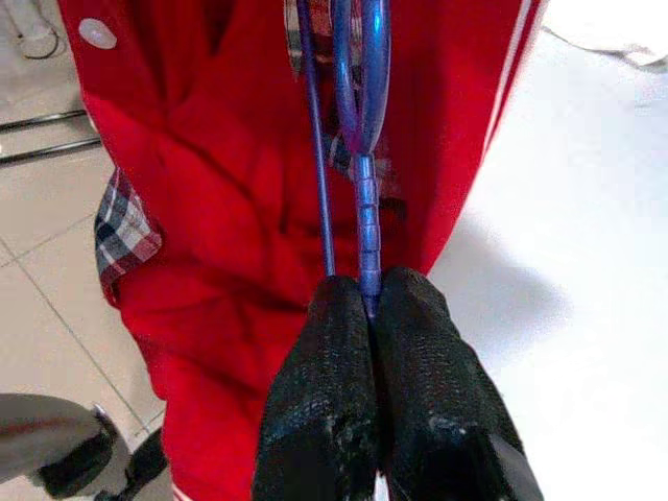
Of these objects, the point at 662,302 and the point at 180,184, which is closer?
the point at 180,184

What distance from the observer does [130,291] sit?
24.9 centimetres

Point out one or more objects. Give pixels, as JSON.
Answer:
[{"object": "hanger", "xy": [361, 135]}]

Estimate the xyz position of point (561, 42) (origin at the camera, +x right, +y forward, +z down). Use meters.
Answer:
(0.252, 0.464, -0.225)

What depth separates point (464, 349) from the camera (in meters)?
0.07

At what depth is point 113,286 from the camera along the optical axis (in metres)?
0.25

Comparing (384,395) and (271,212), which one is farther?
(271,212)

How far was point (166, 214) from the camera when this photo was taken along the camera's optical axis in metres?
0.21

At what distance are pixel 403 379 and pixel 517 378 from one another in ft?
0.72

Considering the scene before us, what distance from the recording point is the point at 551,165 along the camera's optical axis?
356 millimetres

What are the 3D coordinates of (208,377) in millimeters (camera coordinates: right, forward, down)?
(-69, 237, 73)

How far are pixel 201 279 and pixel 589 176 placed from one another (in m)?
0.32

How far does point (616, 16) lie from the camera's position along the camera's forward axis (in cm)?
46.2

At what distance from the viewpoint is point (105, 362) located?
933 mm

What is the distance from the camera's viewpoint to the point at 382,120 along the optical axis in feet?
0.29

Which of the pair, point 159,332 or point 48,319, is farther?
point 48,319

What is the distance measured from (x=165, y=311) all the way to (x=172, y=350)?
0.88 inches

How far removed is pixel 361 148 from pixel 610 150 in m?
0.38
